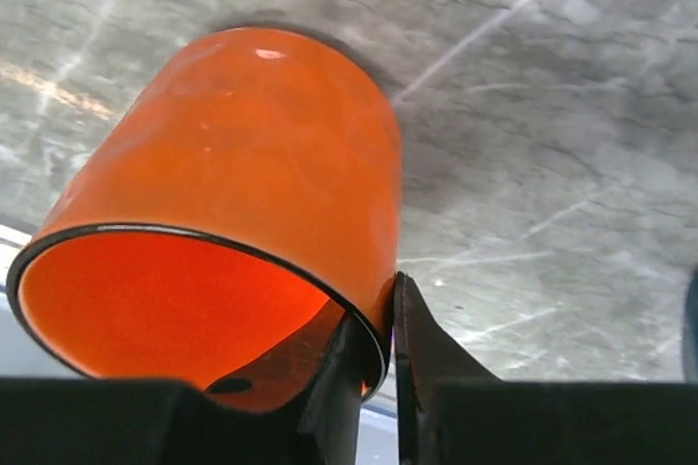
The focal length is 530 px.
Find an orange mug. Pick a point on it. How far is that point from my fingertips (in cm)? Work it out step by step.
Where the fingertips would meet: pixel (378, 286), depth ≈ 14.9 cm
Orange mug: pixel (233, 209), depth ≈ 11.0 cm
Ahead = object depth - fingertip depth = 11.0 - 14.9 = -3.9 cm
Right of the fingertips ≈ -2.9 cm
Down from the fingertips ≈ -2.1 cm
Straight-line distance = sqrt(ahead^2 + right^2 + down^2) = sqrt((-3.9)^2 + (-2.9)^2 + (-2.1)^2) = 5.3 cm
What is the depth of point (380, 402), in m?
0.341
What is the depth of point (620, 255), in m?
0.209
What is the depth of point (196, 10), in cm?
15.8
